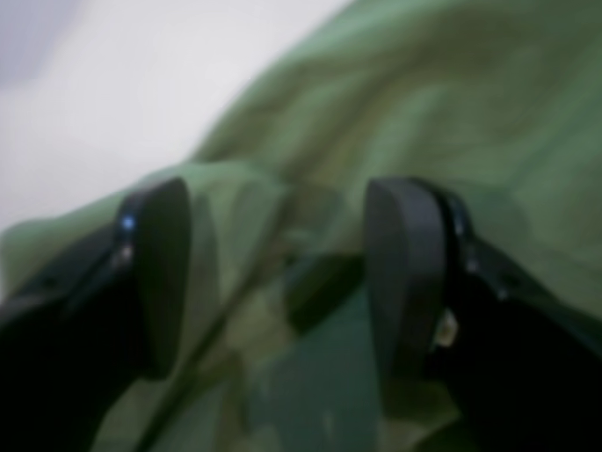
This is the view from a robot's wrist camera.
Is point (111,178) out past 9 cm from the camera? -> yes
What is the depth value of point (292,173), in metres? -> 0.118 m
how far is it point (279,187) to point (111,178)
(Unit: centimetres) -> 6.5 cm
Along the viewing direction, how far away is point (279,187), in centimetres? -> 11.7 cm
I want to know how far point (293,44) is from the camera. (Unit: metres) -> 0.126 m
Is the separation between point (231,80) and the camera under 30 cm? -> yes
